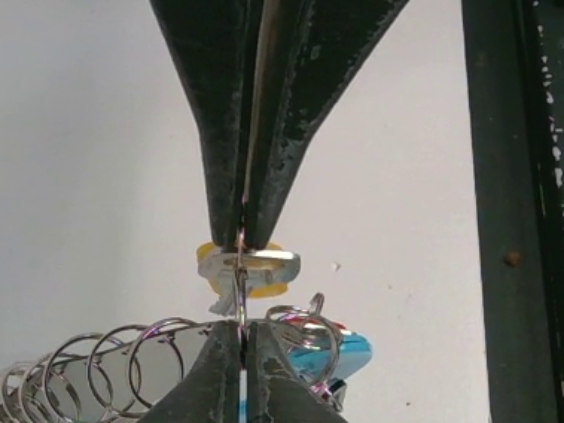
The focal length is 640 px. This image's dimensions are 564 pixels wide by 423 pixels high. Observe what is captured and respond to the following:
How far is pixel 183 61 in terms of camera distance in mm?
100

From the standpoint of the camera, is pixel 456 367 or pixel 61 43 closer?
pixel 456 367

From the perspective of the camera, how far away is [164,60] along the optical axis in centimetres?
39.2

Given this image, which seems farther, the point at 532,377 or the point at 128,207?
the point at 128,207

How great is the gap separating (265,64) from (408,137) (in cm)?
26.0

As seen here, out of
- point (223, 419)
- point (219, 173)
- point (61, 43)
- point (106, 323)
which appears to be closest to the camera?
point (223, 419)

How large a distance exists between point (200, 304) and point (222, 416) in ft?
0.753

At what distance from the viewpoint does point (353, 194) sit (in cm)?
34.0

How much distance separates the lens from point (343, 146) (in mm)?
354

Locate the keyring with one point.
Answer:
(66, 385)

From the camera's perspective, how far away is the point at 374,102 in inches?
14.44

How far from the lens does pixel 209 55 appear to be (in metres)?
0.099

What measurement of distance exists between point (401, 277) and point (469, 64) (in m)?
0.143

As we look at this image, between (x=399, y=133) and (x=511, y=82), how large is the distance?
0.077 meters

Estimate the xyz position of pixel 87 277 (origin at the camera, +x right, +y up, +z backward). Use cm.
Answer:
(-10.1, -3.5, -32.7)

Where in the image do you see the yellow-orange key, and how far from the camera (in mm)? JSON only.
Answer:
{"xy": [249, 261], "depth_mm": 141}

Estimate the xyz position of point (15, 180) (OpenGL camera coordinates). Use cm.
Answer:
(-15.1, 1.7, -35.9)

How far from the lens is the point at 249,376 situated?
110mm

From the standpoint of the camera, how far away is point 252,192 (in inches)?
5.01
